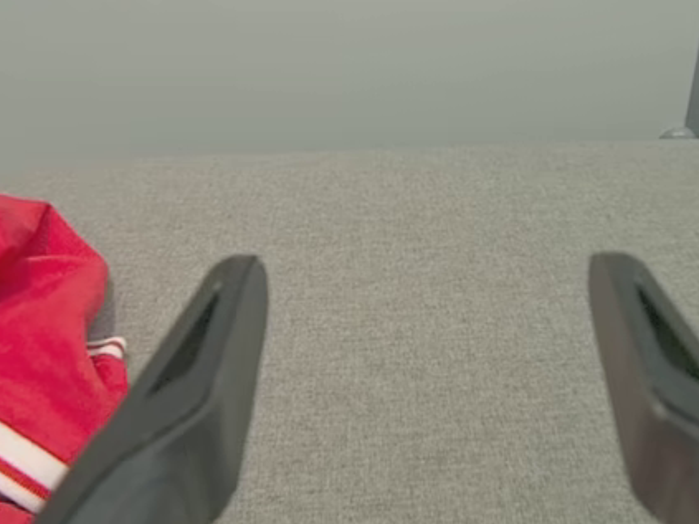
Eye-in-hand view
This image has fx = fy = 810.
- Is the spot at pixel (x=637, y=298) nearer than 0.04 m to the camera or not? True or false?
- false
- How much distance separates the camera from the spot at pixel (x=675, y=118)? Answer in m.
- 0.782 m
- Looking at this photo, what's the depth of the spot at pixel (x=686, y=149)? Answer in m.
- 0.468 m
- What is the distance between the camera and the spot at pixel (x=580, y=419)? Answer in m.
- 0.285 m
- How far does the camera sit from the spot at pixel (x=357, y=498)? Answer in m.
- 0.269 m
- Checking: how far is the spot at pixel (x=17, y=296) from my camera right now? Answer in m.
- 0.321 m
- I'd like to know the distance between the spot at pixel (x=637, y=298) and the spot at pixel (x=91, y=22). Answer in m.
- 0.747 m
